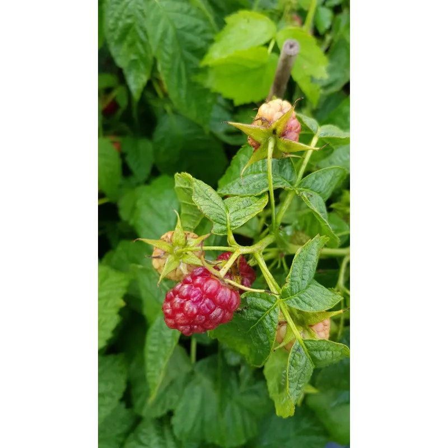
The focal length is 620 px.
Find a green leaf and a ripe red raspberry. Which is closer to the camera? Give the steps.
Green leaf: pixel (109, 301), depth ≈ 24.9 cm
Ripe red raspberry: pixel (199, 303), depth ≈ 15.6 cm
Depths: 15.6 < 24.9
Closer: ripe red raspberry
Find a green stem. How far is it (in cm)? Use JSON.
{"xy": [298, 180], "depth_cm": 18.1}
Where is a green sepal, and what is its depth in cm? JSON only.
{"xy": [253, 131], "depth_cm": 16.5}
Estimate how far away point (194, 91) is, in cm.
25.4
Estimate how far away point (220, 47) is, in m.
0.24
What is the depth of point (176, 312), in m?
0.16
